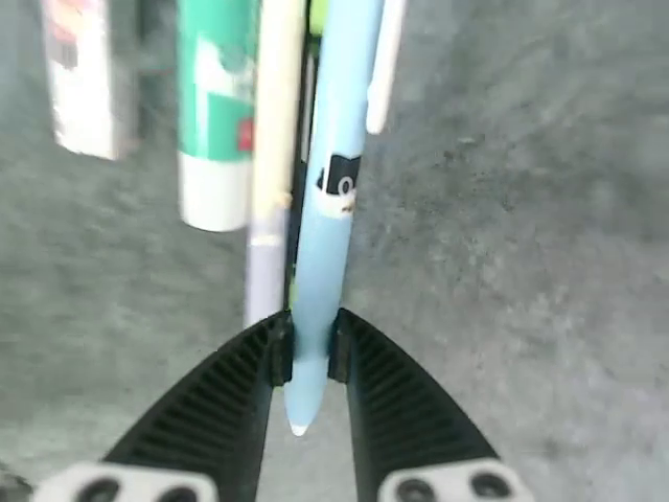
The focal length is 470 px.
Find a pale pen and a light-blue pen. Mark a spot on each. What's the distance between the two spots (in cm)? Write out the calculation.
Pale pen: pixel (269, 126), depth ~ 13.4 cm
Light-blue pen: pixel (324, 208), depth ~ 11.5 cm
Offset in the image plane ~ 3.0 cm
Depth offset = 13.4 - 11.5 = 1.9 cm
Straight-line distance = sqrt(offset in the image plane**2 + depth offset**2) = sqrt(3.0**2 + 1.9**2) = 3.6 cm
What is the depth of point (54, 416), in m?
0.213
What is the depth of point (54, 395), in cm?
20.7
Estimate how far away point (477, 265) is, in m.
0.163
